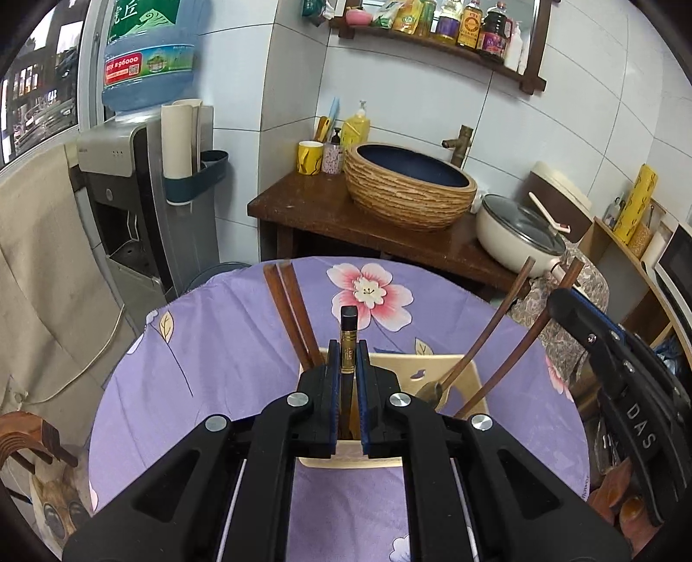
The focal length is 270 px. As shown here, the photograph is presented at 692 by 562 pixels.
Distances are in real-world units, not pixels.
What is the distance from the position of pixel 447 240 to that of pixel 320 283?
396mm

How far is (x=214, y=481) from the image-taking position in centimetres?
4.6

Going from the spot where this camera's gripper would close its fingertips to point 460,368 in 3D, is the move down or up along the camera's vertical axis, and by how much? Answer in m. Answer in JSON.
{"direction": "down", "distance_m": 0.040}

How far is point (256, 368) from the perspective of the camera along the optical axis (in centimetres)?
32.0

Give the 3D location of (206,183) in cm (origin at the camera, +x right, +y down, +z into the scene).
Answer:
(-32.8, -22.6, 53.9)

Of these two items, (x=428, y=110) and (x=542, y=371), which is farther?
(x=428, y=110)

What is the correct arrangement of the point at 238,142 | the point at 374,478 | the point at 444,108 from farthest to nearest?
the point at 444,108
the point at 238,142
the point at 374,478

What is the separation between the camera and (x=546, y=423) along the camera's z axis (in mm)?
288

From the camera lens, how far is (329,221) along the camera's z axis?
2.078 feet

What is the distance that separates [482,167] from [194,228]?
3.320 feet

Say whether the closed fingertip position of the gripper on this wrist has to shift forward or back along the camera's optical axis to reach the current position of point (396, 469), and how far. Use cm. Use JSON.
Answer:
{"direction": "forward", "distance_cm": 12.0}

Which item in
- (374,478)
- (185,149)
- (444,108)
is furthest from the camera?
(444,108)

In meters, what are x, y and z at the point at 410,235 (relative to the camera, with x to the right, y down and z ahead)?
(0.163, -0.112, 0.652)

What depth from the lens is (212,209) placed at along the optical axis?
749 mm

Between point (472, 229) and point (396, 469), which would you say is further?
point (472, 229)

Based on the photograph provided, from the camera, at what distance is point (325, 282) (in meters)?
0.46

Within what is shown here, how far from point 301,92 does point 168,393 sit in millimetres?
858

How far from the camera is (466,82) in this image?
66.5cm

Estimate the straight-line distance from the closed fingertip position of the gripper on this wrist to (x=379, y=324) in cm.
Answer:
29.3

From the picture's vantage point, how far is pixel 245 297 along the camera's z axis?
1.291 feet

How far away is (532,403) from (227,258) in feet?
3.15

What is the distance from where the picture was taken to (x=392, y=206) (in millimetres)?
609

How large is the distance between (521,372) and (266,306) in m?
0.44

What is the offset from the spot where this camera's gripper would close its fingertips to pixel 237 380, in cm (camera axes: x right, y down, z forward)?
(-13.7, 9.3, 16.9)

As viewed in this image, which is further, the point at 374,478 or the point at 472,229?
the point at 472,229

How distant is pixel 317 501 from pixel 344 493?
3.1cm

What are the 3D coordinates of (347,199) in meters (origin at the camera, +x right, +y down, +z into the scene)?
(0.003, -0.230, 0.742)
